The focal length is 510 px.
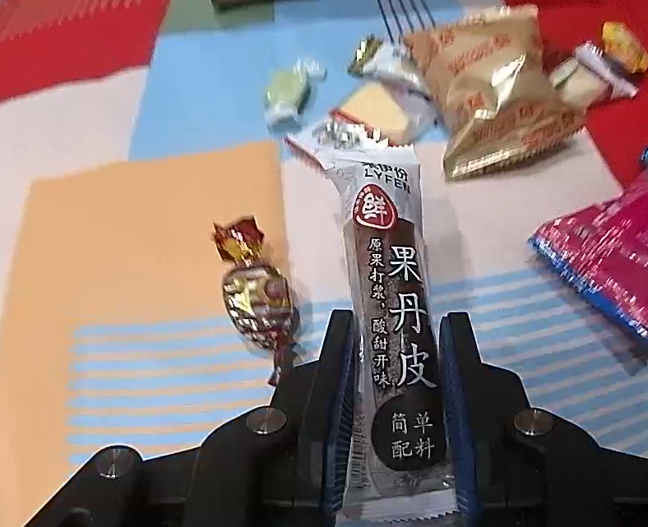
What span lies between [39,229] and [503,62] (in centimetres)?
21.3

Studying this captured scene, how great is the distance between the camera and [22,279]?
192mm

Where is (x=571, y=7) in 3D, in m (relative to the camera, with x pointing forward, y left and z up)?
(0.266, -0.156, 0.163)

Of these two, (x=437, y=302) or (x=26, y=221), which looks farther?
(x=26, y=221)

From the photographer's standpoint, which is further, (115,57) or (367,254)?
(115,57)

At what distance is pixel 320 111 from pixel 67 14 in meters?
0.235

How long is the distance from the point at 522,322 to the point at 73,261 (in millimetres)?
177

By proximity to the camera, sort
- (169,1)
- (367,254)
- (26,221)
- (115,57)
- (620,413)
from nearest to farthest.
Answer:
(367,254)
(620,413)
(26,221)
(115,57)
(169,1)

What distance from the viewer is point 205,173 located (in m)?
0.213

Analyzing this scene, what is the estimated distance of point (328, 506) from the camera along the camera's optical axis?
0.074 m

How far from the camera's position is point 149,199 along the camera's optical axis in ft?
0.681

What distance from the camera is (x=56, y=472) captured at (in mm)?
150

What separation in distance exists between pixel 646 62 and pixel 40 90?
35.6 cm

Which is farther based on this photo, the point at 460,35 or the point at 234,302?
the point at 460,35

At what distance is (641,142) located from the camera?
20.3cm

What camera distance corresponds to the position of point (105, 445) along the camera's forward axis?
6.12 inches

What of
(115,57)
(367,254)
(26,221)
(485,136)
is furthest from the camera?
(115,57)

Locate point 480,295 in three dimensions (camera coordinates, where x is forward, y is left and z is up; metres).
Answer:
(0.173, -0.055, -0.012)

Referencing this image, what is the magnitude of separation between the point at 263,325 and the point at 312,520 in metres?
0.091

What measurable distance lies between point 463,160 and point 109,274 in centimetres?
14.9

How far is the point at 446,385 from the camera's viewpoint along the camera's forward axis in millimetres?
104

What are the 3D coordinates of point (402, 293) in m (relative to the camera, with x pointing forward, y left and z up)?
(0.118, -0.018, -0.007)

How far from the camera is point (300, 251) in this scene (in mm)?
189
